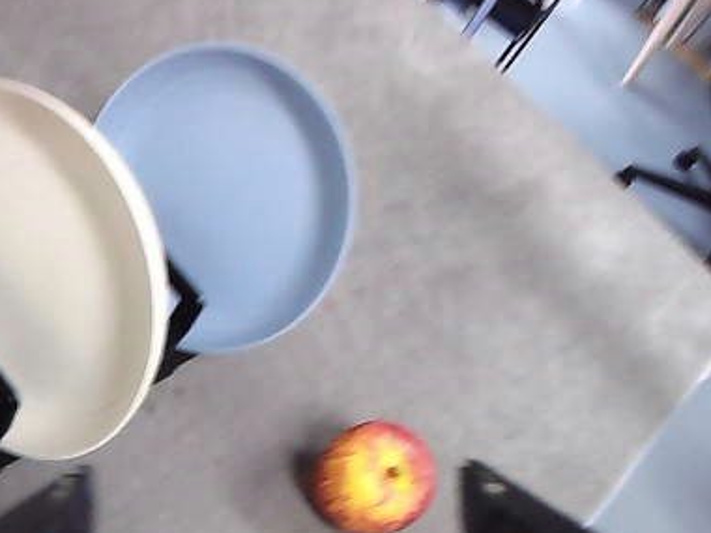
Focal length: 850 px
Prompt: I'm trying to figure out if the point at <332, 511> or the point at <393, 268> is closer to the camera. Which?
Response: The point at <332, 511>.

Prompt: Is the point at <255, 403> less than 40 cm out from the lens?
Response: No.

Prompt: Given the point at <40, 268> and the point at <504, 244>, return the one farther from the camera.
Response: The point at <504, 244>.

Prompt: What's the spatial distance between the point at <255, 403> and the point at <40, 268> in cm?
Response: 19.3 cm.

